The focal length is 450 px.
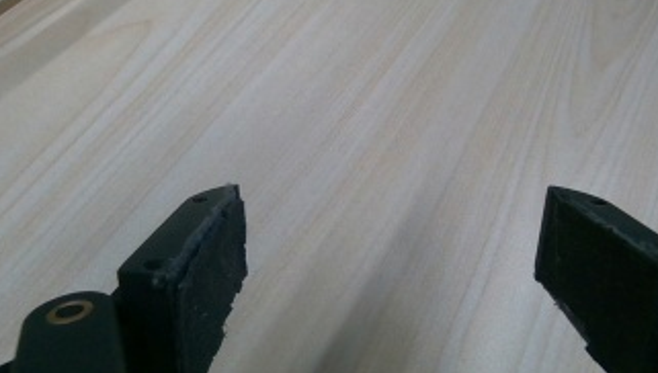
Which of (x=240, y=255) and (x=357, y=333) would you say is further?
(x=357, y=333)

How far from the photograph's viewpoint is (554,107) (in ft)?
0.59

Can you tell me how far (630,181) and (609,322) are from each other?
0.393 feet

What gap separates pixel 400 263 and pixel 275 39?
10.1 centimetres

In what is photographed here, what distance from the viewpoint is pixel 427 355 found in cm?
13.3

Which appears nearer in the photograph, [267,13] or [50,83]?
[50,83]

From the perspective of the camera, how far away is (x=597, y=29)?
0.668ft

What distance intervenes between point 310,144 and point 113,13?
9.4 centimetres

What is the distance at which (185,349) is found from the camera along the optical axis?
0.07 m

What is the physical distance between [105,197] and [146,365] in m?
0.09

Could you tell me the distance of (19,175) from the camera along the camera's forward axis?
144 millimetres

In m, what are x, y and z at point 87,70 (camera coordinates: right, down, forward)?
(-0.087, -0.042, 0.164)

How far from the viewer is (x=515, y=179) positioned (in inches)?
6.42

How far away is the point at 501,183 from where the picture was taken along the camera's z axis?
161 mm

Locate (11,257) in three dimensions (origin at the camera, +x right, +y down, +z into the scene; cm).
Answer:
(-9.3, 2.1, 13.4)

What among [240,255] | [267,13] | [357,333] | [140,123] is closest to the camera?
[240,255]

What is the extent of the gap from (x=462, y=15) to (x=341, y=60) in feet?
0.21

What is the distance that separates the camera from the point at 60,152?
0.490ft

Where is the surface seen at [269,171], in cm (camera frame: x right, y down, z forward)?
(-2.0, -0.5, 15.4)

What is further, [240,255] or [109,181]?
[109,181]

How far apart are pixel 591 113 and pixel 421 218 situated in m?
0.09

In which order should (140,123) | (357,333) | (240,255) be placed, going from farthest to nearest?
(140,123)
(357,333)
(240,255)

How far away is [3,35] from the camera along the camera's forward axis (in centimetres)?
16.6
